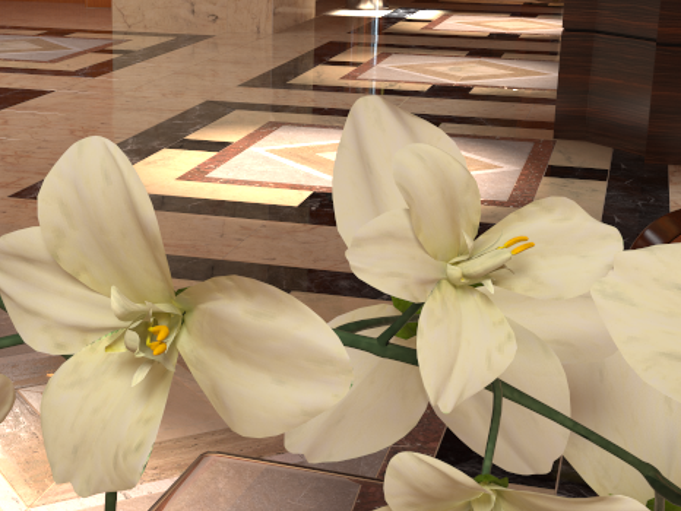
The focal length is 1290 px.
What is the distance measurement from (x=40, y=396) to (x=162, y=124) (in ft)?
11.0

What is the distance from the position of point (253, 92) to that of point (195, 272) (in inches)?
133

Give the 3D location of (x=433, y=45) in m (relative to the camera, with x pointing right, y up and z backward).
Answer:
(0.65, 1.48, -9.23)

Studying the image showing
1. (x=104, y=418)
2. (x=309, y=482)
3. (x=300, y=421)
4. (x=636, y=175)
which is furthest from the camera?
(x=636, y=175)

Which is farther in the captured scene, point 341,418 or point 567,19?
point 567,19

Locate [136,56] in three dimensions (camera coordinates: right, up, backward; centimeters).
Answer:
(-133, 130, -837)

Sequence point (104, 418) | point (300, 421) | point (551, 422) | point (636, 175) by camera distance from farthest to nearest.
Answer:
point (636, 175)
point (551, 422)
point (104, 418)
point (300, 421)

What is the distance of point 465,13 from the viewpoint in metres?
11.5

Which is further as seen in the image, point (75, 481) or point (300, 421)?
point (75, 481)

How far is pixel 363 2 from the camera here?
38.4 ft

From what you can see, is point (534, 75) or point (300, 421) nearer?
point (300, 421)

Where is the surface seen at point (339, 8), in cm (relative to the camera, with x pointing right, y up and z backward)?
(-1, 226, -1183)

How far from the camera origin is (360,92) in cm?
713

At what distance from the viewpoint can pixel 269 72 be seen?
7805mm

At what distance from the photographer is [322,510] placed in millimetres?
1344

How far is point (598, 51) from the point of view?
5805 mm

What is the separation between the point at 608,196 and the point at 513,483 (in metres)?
2.54

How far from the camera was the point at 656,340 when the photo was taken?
317 mm

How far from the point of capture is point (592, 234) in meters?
0.36

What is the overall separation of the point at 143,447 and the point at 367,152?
22 centimetres

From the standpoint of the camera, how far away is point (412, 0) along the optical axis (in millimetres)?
12687

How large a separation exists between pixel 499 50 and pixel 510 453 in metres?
8.77

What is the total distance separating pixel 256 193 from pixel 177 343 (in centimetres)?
448
